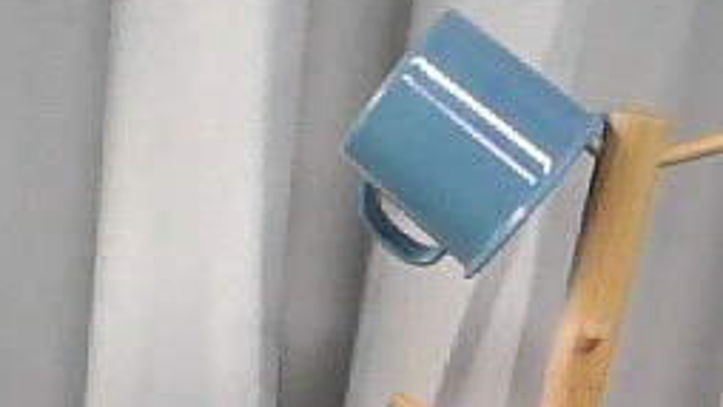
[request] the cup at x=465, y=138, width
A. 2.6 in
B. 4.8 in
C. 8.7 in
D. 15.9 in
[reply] A
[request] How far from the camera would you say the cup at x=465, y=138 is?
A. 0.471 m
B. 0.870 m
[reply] A
